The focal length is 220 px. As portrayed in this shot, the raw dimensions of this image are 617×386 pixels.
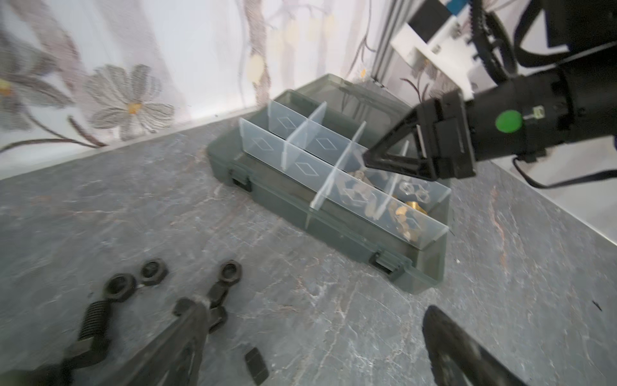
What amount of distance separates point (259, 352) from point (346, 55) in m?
0.593

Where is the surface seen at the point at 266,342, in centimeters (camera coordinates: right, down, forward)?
(-4.5, 13.0, 19.6)

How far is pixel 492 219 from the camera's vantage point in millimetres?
347

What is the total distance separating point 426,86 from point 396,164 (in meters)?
0.481

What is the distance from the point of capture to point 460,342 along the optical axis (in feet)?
0.233

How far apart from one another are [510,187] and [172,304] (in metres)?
0.555

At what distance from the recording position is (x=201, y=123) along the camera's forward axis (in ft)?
1.259

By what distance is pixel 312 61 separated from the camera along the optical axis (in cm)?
48.8

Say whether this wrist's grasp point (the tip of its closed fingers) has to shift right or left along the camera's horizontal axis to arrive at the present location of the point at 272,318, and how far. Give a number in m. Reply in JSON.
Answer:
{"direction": "left", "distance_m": 0.041}

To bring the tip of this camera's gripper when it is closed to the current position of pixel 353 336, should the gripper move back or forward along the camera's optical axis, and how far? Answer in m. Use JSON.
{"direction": "forward", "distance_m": 0.118}

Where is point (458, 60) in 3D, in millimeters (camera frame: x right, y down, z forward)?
(125, -107, 189)

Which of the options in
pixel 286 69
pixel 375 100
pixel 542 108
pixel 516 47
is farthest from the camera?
pixel 375 100

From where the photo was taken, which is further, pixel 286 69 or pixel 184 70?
pixel 286 69

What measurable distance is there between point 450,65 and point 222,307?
11.26 inches

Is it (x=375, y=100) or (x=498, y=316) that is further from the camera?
(x=375, y=100)

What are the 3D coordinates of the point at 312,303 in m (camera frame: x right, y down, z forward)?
(-0.003, 0.110, 0.223)

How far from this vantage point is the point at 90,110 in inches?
11.40

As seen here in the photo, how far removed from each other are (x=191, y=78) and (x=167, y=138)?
101mm

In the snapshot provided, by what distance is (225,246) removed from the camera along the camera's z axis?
9.53 inches

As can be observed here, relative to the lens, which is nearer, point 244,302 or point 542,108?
point 542,108

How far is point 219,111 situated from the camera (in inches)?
16.08

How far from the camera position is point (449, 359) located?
7.5cm

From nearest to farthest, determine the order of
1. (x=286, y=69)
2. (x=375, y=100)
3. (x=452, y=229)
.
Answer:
(x=452, y=229) < (x=286, y=69) < (x=375, y=100)

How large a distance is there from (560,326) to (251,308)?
364 mm

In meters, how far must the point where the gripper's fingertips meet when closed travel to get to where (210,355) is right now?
0.151

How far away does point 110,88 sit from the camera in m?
0.291

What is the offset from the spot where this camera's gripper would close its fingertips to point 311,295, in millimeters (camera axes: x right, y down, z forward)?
(-4, 53, 134)
